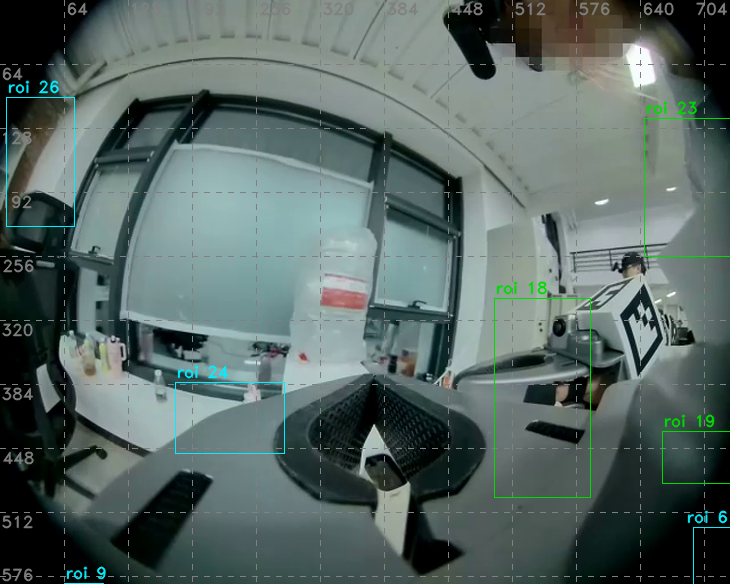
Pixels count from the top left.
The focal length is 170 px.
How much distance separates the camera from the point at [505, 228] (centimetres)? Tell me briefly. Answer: Maybe 106.2 centimeters.
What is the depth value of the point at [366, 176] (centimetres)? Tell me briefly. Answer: Close to 119.4 centimeters.
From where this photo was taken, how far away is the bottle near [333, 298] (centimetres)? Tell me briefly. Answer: Estimated at 50.3 centimeters.
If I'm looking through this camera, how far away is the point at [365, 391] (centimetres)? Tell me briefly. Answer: Its depth is about 9.4 centimeters.
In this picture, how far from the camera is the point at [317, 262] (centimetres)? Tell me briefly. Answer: It's about 50.2 centimeters away.
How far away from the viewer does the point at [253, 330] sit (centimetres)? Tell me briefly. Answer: Estimated at 90.1 centimeters.
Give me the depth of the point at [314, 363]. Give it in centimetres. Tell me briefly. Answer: The camera is 51.0 centimeters from the point at [314, 363].
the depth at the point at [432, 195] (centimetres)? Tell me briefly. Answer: Estimated at 150.3 centimeters.
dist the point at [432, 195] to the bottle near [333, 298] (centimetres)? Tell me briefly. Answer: 156.2 centimeters
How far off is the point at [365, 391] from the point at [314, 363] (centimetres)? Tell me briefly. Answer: approx 48.1 centimeters
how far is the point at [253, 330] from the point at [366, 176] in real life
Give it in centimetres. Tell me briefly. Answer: Close to 133.8 centimeters.
